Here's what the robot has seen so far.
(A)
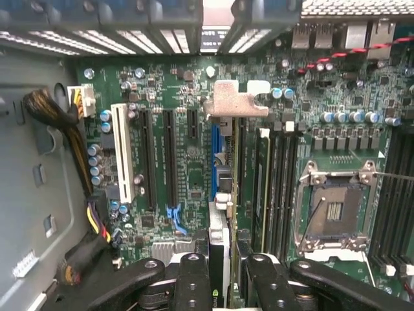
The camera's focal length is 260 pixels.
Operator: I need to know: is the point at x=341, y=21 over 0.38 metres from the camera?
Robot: No
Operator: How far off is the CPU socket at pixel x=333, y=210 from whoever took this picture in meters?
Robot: Around 0.248 metres
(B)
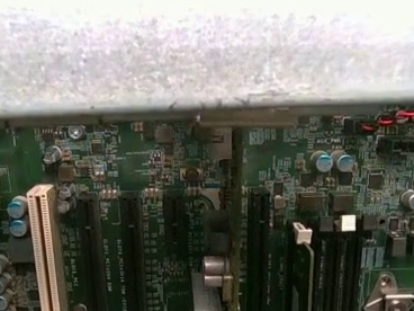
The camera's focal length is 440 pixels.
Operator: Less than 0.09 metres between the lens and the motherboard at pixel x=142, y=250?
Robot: No
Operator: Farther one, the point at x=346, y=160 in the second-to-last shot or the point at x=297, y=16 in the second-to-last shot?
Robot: The point at x=346, y=160 in the second-to-last shot
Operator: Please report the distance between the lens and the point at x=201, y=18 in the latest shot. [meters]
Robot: Around 0.054 metres
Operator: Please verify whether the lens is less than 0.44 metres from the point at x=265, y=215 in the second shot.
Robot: Yes
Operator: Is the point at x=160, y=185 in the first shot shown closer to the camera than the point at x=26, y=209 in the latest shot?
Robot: No
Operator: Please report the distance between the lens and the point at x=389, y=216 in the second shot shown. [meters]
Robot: Around 0.222 metres
